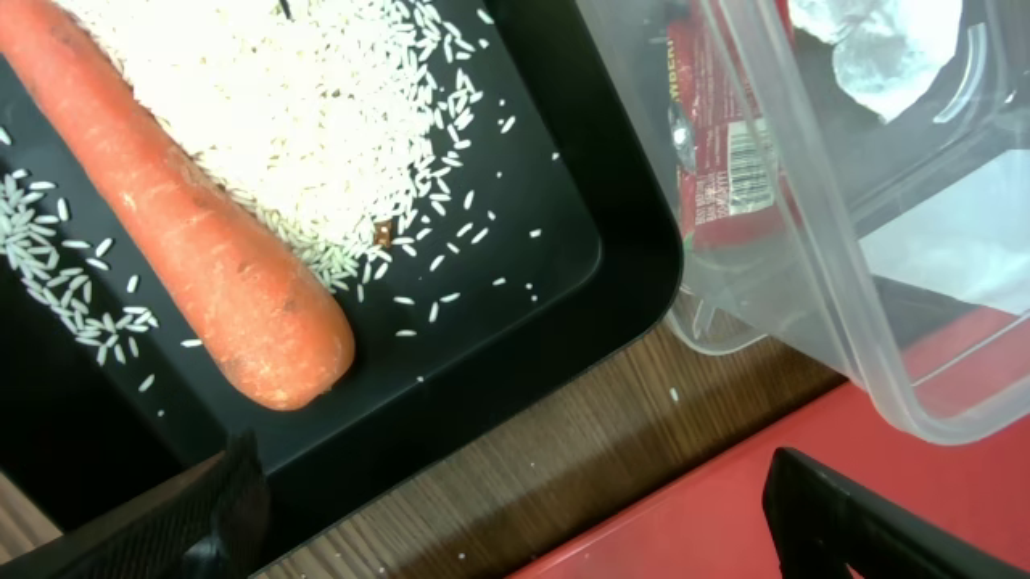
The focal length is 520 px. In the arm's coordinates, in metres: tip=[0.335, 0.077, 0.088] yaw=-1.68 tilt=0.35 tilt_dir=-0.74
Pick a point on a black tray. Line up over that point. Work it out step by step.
Black tray: at (435, 386)
Going straight down, the gripper lands at: (455, 339)
Offset right in the image ≈ -0.007 m
Offset up in the image ≈ -0.016 m
Image right, in the arm's axes = (cos(yaw), sin(yaw)) = (cos(-1.68), sin(-1.68)) = (-0.109, -0.994)
Image up, in the arm's axes = (-sin(yaw), cos(yaw)) = (0.994, -0.109)
Move = offset right * image right + offset up * image up = -0.007 * (-0.109, -0.994) + (-0.016) * (0.994, -0.109) = (-0.015, 0.009) m
Goal = tip + move = (0.335, 0.077) + (-0.015, 0.009) = (0.320, 0.086) m
Distance to move = sqrt((-0.015)^2 + 0.009^2) = 0.017 m
Already lined up (within 0.02 m)? 0.017 < 0.02, so yes
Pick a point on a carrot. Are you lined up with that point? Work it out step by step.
Carrot: at (263, 312)
Going straight down, the gripper lands at: (455, 339)
Offset right in the image ≈ -0.055 m
Offset up in the image ≈ 0.018 m
Image right, in the arm's axes = (cos(yaw), sin(yaw)) = (cos(-1.68), sin(-1.68)) = (-0.109, -0.994)
Image up, in the arm's axes = (-sin(yaw), cos(yaw)) = (0.994, -0.109)
Move = offset right * image right + offset up * image up = -0.055 * (-0.109, -0.994) + 0.018 * (0.994, -0.109) = (0.024, 0.053) m
Goal = tip + move = (0.335, 0.077) + (0.024, 0.053) = (0.359, 0.130) m
Distance to move = sqrt(0.024^2 + 0.053^2) = 0.058 m
Lined up (within 0.02 m)? 0.058 >= 0.02, so no
